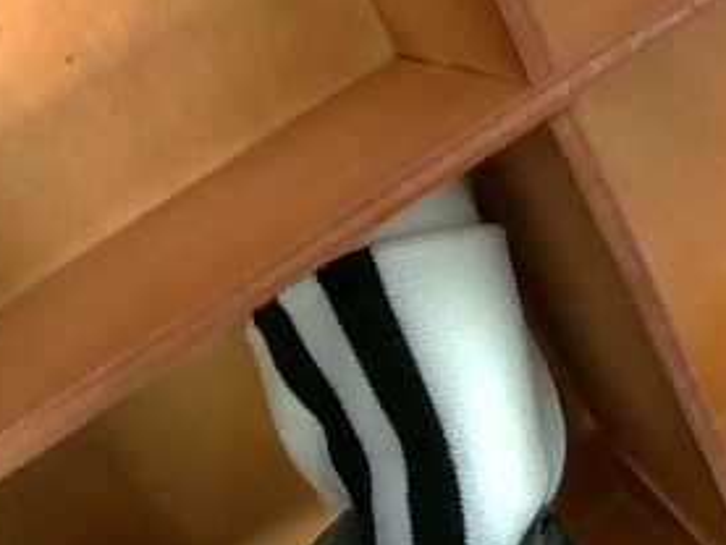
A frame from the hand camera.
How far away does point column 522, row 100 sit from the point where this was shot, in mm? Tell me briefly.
Point column 522, row 100 sits about 99 millimetres away.

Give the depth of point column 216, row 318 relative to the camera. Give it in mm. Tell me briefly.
Somewhere near 95 millimetres.

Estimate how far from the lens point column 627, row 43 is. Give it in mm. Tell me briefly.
Looks like 101 millimetres.

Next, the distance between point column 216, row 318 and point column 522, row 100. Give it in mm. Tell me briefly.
I'd say 35 millimetres.

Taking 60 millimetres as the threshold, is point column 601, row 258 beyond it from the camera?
Yes.

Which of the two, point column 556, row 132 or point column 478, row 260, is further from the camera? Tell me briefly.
That would be point column 478, row 260.

